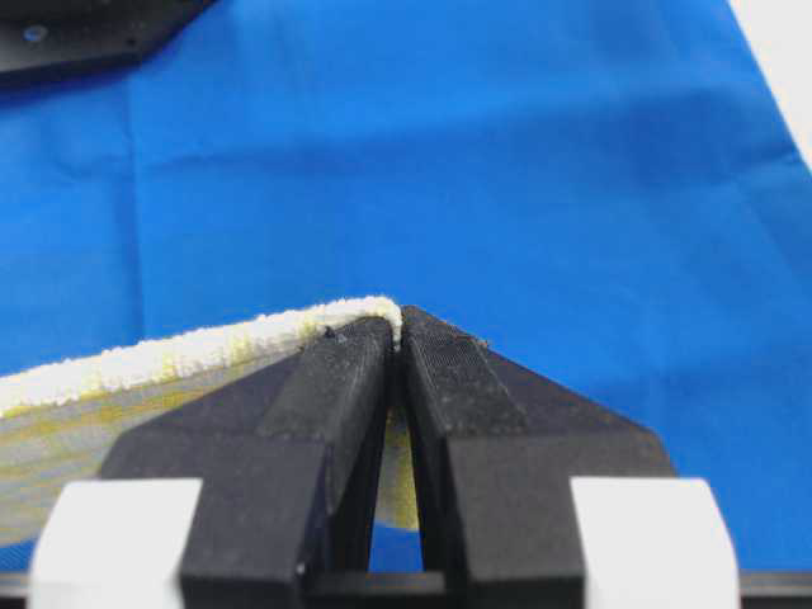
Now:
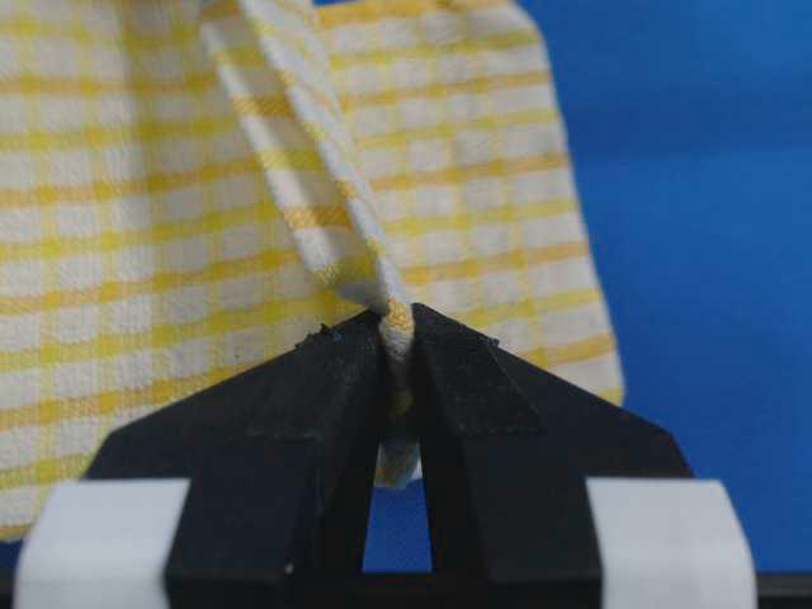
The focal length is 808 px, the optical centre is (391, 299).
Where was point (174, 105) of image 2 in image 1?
out of view
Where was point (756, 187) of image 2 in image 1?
out of view
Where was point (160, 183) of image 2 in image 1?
out of view
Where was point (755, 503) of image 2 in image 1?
out of view
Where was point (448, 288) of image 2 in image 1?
out of view
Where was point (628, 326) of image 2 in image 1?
out of view
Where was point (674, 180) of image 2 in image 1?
out of view
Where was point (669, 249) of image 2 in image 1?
out of view
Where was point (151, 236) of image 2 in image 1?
out of view
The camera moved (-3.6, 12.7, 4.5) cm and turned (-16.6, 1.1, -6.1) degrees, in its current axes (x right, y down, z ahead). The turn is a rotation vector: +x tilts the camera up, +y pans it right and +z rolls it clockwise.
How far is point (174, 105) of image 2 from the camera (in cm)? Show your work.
In image 1: out of view, so can't triangulate
Depth by eye ≈ 20.2 cm
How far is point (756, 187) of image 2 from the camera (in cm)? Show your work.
In image 1: out of view, so can't triangulate
Depth by eye ≈ 22.3 cm
